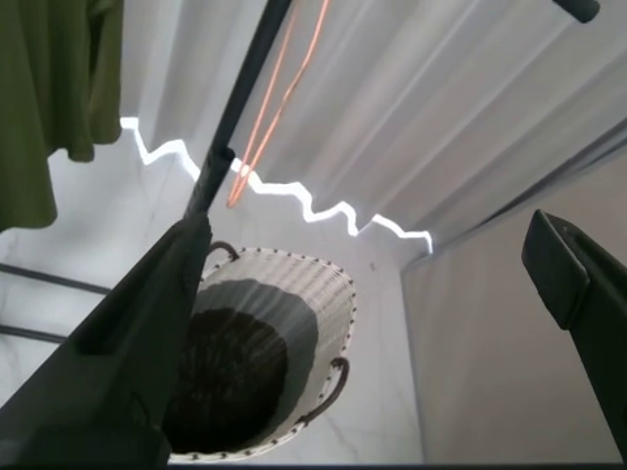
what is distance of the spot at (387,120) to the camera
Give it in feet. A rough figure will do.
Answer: 4
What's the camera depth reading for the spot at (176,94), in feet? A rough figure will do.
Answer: 4
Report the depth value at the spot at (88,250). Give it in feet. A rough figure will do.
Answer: 4
